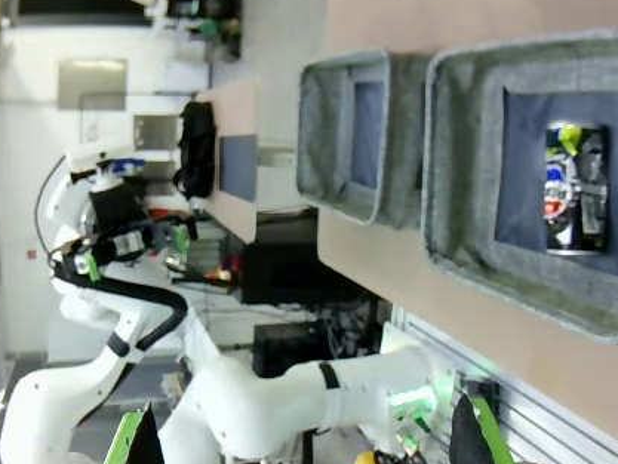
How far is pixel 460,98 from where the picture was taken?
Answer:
0.56 metres
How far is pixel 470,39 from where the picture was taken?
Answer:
0.60 metres
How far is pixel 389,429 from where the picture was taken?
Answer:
0.89 metres
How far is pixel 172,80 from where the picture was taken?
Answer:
6.09 metres
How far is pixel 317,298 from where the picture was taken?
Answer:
2.07 metres
